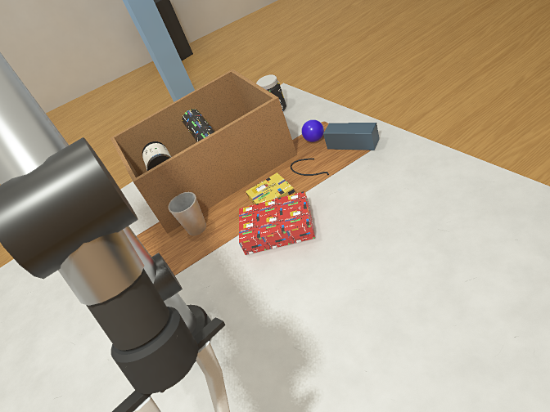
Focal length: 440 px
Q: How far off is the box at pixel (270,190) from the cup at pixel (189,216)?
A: 19 cm
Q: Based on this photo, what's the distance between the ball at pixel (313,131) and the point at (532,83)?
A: 155 cm
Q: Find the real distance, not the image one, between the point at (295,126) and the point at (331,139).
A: 18 cm
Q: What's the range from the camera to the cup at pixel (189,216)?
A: 97 cm
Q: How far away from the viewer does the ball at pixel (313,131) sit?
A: 111 cm
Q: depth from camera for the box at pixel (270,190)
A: 102 cm
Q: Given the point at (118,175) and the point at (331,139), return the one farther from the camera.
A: The point at (118,175)
